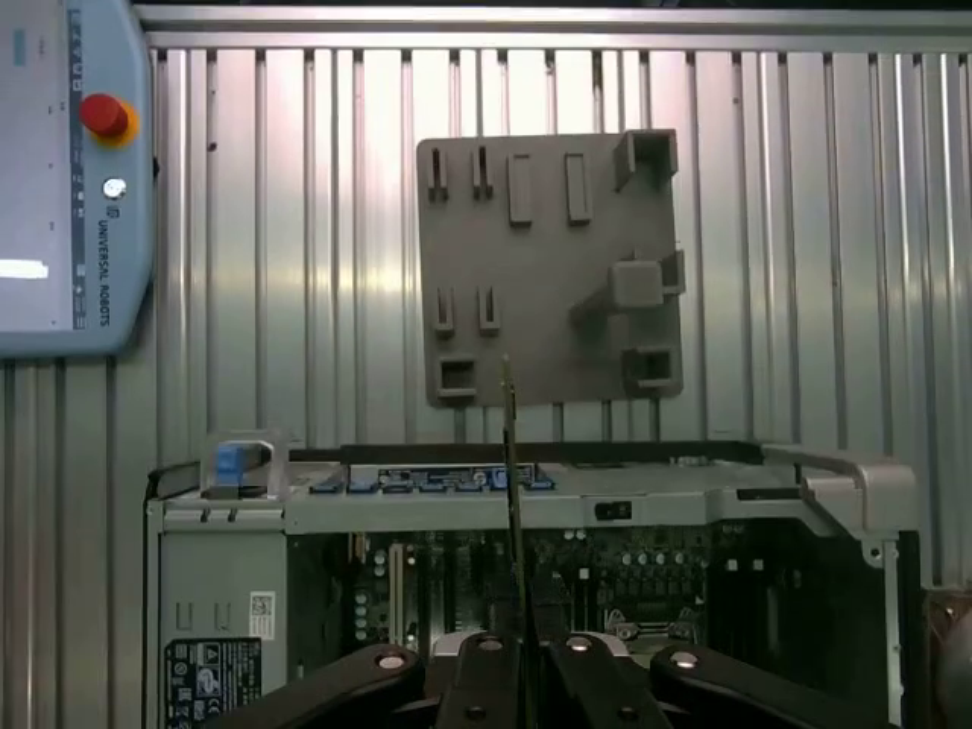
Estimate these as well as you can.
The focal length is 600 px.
The grey slotted fixture plate measures 19.9 cm across.
The z-distance from the camera to the red button is 42.9 cm.
